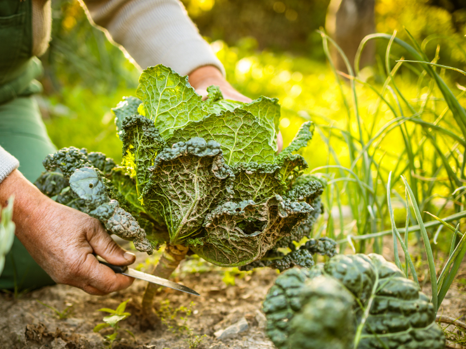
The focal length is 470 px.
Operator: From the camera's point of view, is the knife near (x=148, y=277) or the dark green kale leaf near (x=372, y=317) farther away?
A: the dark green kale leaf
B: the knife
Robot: B
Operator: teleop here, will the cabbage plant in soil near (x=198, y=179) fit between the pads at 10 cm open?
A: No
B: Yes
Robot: A
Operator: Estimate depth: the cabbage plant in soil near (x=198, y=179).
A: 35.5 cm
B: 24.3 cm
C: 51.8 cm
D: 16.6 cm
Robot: C
